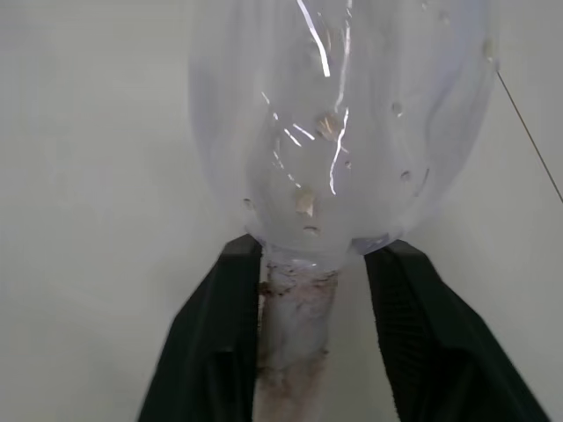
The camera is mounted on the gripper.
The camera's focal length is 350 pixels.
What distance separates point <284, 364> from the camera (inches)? That's 3.1 in.
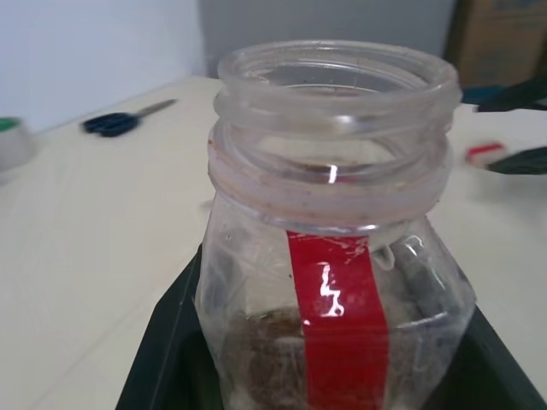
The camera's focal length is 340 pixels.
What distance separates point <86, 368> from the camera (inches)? That's 7.8 in.
